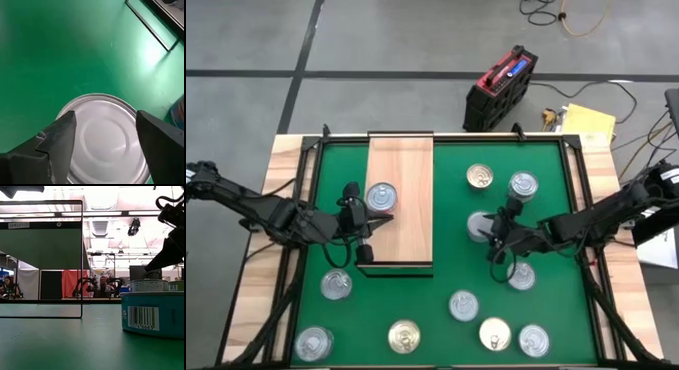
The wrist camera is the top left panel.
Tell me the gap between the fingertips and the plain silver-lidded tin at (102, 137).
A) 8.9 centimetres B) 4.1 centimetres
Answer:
B) 4.1 centimetres
